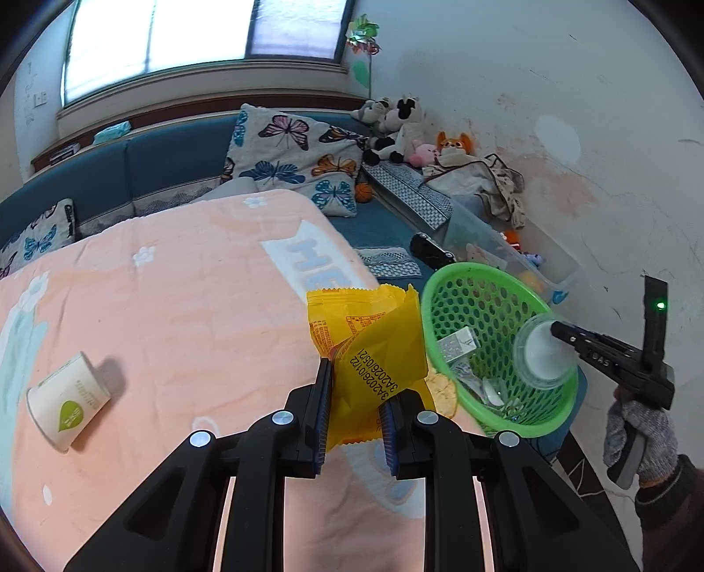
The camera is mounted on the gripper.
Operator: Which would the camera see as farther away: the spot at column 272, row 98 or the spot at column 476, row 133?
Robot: It's the spot at column 272, row 98.
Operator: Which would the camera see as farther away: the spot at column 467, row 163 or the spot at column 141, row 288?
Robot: It's the spot at column 467, row 163.
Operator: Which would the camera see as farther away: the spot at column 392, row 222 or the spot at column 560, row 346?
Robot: It's the spot at column 392, row 222.
